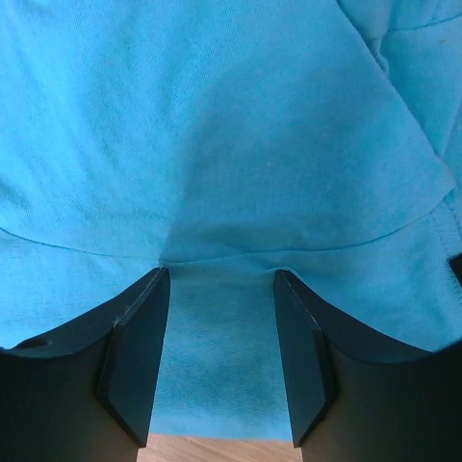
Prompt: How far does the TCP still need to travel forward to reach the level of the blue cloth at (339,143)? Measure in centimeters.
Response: roughly 3.3 cm

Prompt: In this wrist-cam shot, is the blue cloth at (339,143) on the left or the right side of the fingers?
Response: right

